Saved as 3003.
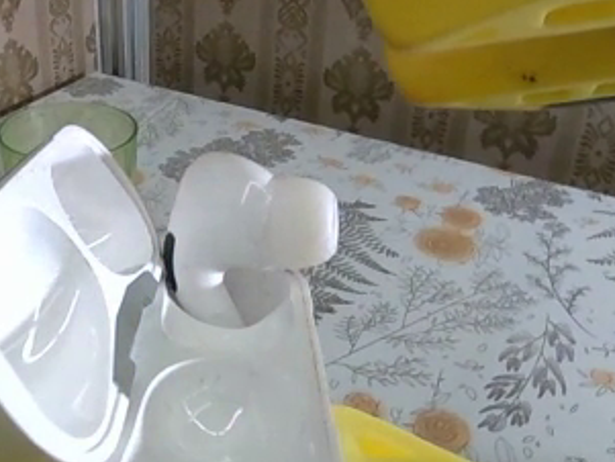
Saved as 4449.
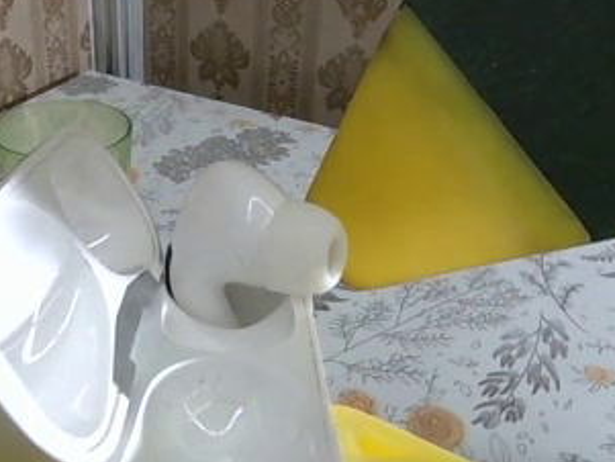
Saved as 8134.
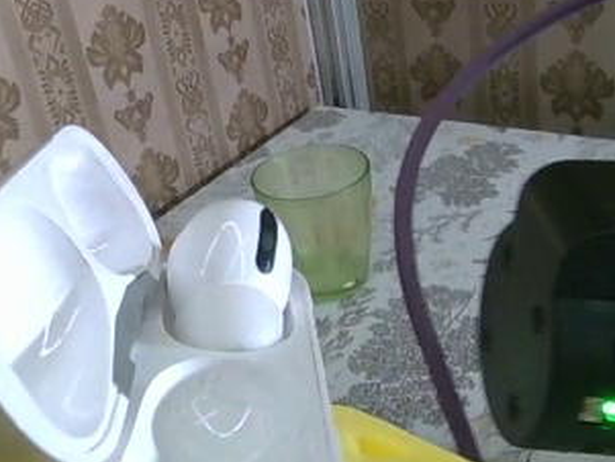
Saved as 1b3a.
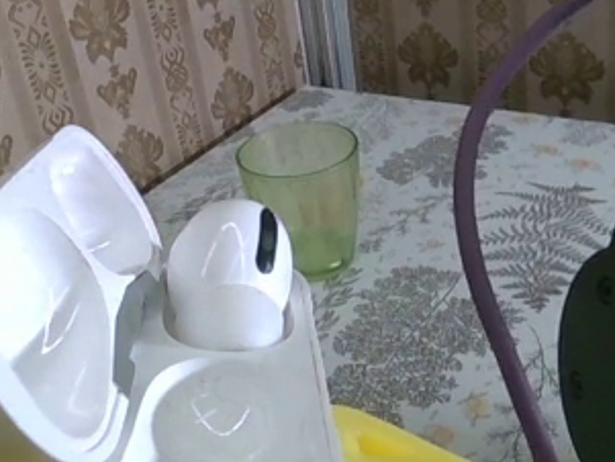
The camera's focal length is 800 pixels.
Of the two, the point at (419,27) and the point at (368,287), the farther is the point at (419,27).
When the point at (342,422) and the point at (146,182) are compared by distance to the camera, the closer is the point at (342,422).
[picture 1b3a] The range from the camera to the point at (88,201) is 0.09 m.
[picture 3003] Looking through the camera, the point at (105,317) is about 0.08 m away.
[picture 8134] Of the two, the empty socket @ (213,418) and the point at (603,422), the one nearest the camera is the empty socket @ (213,418).
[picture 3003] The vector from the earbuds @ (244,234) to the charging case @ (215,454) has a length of 0.03 m.
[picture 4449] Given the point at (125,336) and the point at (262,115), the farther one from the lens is the point at (262,115).
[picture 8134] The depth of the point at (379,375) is 0.51 m.
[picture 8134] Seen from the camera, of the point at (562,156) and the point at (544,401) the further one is the point at (562,156).
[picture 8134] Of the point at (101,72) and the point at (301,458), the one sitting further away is the point at (101,72).
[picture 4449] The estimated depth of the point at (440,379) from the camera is 0.44 m.
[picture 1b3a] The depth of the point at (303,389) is 0.08 m.
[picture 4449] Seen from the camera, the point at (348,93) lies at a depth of 0.75 m.
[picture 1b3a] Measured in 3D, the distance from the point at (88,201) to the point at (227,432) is 0.04 m.
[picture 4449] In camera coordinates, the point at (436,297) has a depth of 0.50 m.
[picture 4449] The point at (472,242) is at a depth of 0.10 m.
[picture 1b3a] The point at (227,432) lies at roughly 0.07 m from the camera.
